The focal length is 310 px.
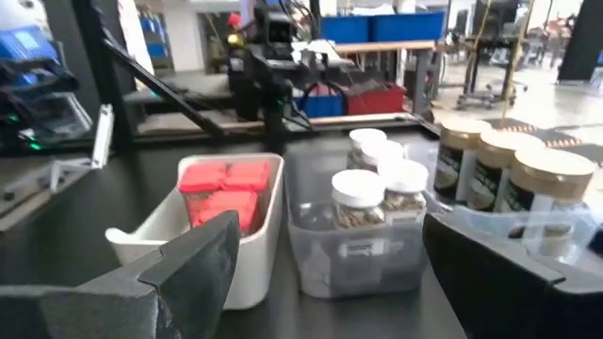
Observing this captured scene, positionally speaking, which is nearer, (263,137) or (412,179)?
(412,179)

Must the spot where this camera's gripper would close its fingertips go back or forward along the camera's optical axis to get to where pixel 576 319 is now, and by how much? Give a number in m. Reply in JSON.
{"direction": "back", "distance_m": 0.055}

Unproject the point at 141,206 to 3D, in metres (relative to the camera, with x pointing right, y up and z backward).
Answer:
(-0.247, -0.052, -0.468)

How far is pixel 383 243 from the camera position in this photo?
27.1 centimetres

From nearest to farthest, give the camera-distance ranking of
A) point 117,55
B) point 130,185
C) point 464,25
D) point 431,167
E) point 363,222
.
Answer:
point 363,222, point 431,167, point 130,185, point 117,55, point 464,25

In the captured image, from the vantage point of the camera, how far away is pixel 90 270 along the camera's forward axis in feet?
1.12

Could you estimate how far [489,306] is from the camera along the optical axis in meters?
0.07

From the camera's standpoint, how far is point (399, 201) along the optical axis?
278 mm

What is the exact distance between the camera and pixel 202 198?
352 millimetres

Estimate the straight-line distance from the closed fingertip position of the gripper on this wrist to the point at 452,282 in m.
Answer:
0.04

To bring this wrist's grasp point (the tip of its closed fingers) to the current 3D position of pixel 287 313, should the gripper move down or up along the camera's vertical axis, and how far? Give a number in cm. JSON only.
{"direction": "down", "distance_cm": 11.0}

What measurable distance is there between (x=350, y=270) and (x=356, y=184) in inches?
3.20

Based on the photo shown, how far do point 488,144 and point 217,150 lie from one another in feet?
1.76

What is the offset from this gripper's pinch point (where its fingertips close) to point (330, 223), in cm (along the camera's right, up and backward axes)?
(2.3, -4.9, -29.8)

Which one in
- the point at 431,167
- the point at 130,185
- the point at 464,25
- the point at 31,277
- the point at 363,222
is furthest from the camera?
the point at 464,25

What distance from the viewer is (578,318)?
0.177ft

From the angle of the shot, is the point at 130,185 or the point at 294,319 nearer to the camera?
the point at 294,319

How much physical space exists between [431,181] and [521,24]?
149.55 inches

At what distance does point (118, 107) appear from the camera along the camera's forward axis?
0.69 meters

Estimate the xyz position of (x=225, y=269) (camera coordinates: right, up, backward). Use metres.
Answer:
(-0.023, -0.029, -0.091)

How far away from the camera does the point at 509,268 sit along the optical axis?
6.9 cm

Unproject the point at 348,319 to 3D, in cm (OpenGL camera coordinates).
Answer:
(3.9, -13.1, -27.4)

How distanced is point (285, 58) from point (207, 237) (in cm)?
52.4

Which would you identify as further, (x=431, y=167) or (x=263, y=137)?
(x=263, y=137)

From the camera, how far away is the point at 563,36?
381.9 cm

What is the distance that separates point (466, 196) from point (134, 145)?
2.347ft

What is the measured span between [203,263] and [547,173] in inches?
12.01
